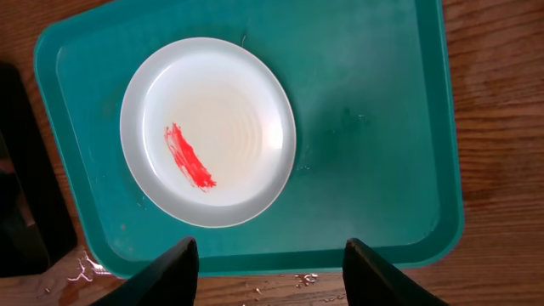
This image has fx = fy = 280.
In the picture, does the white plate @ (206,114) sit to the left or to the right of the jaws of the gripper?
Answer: left
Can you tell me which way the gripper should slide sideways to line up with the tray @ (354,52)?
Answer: right
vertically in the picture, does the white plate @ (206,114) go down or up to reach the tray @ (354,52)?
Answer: up
